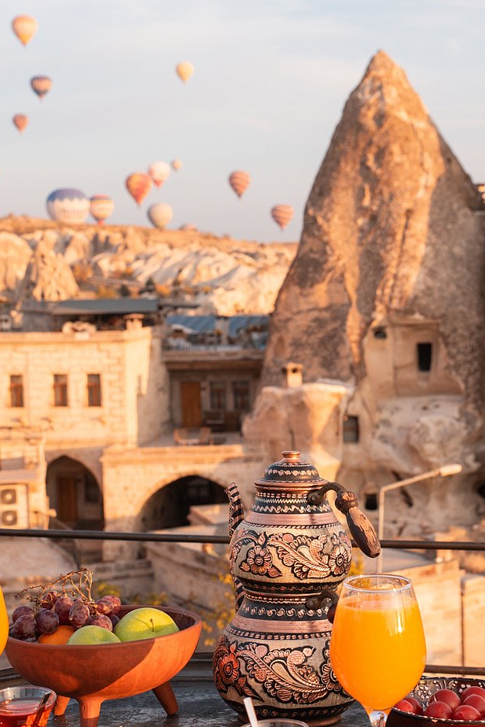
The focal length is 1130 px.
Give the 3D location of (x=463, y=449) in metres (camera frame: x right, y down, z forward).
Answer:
(5.86, 2.28, 29.73)

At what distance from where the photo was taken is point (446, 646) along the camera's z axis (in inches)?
763

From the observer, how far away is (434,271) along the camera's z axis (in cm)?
3034

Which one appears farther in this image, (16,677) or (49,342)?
(49,342)

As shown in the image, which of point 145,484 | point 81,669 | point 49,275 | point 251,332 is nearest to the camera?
point 81,669

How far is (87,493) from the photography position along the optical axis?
31.5 m

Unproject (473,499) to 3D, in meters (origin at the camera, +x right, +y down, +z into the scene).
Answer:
(6.38, 3.74, 30.96)

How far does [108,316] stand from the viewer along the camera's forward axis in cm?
3587

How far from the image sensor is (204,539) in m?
3.61

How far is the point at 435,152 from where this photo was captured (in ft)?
104

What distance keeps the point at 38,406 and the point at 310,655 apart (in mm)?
28541

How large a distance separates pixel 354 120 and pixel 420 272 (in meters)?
4.97

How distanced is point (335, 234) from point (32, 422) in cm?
968

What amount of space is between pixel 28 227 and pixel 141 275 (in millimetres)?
18415

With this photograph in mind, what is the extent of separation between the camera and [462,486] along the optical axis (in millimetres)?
30645

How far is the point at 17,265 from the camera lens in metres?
58.5

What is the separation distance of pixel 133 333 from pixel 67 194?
4537 cm

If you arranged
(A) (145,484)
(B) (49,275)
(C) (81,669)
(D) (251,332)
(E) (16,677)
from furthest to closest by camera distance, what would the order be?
(B) (49,275) → (D) (251,332) → (A) (145,484) → (E) (16,677) → (C) (81,669)

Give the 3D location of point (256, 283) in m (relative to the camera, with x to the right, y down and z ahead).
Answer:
(0.63, -3.54, 49.82)

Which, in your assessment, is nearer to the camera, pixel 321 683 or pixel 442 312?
pixel 321 683

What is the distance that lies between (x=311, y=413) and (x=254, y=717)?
1077 inches

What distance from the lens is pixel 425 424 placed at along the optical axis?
29.6 m
